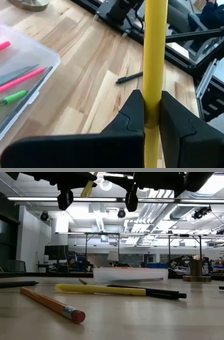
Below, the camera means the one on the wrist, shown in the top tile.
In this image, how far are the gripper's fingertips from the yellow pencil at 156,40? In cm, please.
Around 4 centimeters
